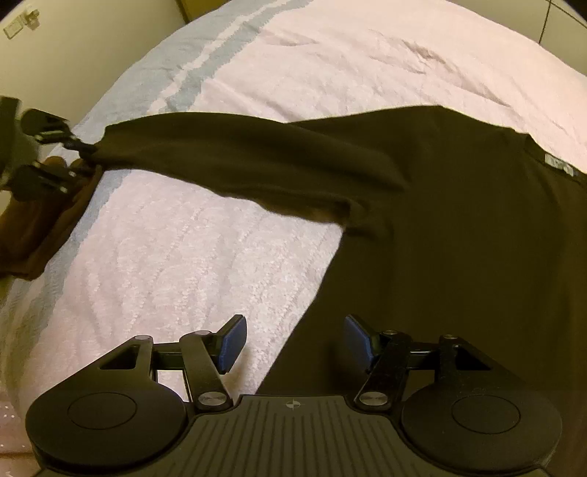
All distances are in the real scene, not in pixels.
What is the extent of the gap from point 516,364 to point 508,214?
16.2 centimetres

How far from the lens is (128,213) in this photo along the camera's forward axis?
292 mm

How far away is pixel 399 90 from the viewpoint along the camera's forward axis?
33.7cm

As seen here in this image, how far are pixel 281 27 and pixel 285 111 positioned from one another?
1.071ft

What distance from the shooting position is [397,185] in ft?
0.862

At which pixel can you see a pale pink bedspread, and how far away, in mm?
(330, 66), 378 mm

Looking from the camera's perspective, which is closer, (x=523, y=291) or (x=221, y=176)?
(x=523, y=291)

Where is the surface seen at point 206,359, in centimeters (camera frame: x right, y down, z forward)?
(-2.8, 3.4, 7.6)

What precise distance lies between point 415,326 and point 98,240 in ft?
1.208

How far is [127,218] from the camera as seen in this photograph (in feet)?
0.949

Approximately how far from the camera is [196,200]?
288 mm

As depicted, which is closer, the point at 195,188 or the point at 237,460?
the point at 237,460

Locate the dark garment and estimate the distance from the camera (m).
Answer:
(458,238), 0.232 m

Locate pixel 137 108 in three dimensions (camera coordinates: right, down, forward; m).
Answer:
(-0.305, -0.273, 0.407)

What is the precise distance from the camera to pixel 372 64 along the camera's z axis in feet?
1.217

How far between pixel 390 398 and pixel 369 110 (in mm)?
354

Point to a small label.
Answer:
[559,163]

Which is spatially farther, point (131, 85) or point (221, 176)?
point (131, 85)

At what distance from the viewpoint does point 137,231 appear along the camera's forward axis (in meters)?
0.280

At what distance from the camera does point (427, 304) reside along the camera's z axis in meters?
0.211
